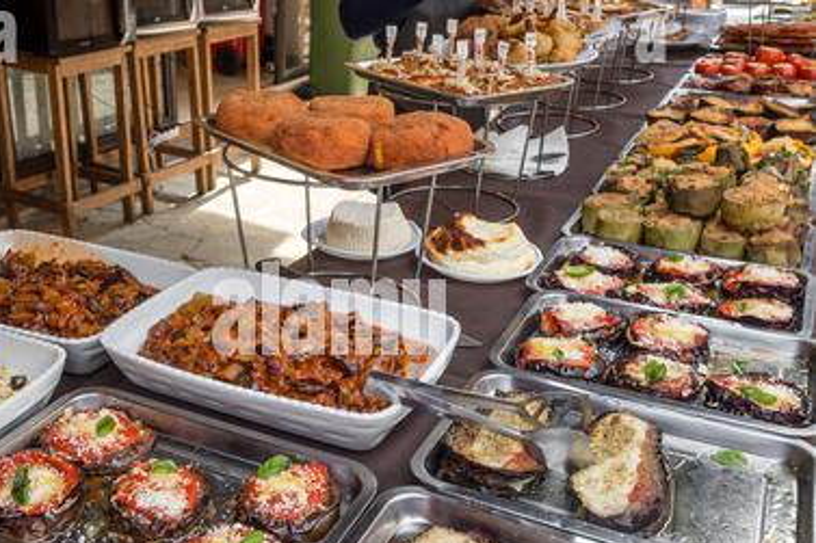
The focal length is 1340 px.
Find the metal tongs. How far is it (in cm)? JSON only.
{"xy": [479, 407], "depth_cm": 119.4}
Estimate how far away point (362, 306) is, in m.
1.350
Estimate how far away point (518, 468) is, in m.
1.162
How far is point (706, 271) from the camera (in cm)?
155.5
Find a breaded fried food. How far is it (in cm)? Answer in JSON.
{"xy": [418, 141], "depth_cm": 137.3}
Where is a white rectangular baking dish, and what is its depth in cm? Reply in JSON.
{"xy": [267, 403], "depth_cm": 119.2}
